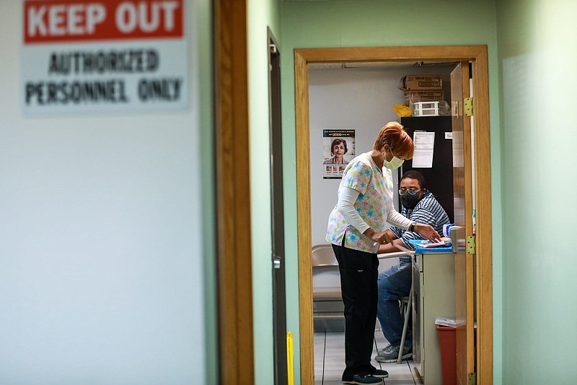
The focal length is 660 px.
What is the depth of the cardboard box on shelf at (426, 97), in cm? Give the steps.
Endpoints: (404, 98), (443, 94)
Actual size ≈ 36.0 cm
Size in pixels = √((443 - 404)² + (98 - 94)²) = 39 px
Depth = focal length · actual size / size in pixels = 660 · 36.0 / 39 = 609.2 cm
